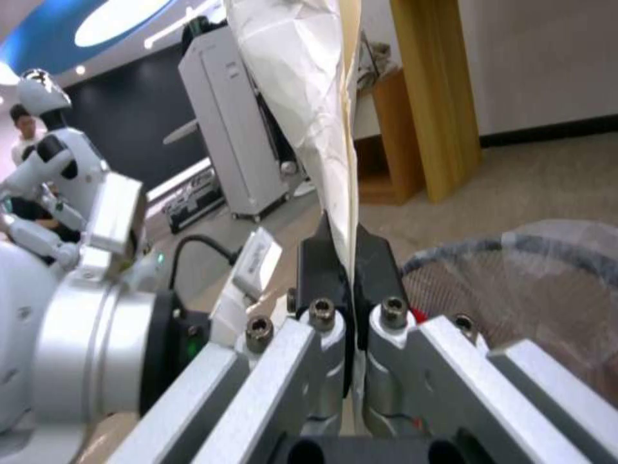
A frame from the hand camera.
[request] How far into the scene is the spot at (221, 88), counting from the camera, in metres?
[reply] The depth is 2.2 m.
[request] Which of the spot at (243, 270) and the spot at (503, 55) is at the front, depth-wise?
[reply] It's the spot at (243, 270).
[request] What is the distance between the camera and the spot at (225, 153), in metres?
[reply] Maybe 2.3 m.
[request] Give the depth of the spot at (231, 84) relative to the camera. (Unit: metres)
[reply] Close to 2.2 m.
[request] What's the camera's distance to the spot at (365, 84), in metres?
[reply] Approximately 1.4 m.
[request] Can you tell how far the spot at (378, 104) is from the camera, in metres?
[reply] 1.4 m, roughly.
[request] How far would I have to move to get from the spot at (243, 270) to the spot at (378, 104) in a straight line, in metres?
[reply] I'd say 1.3 m.
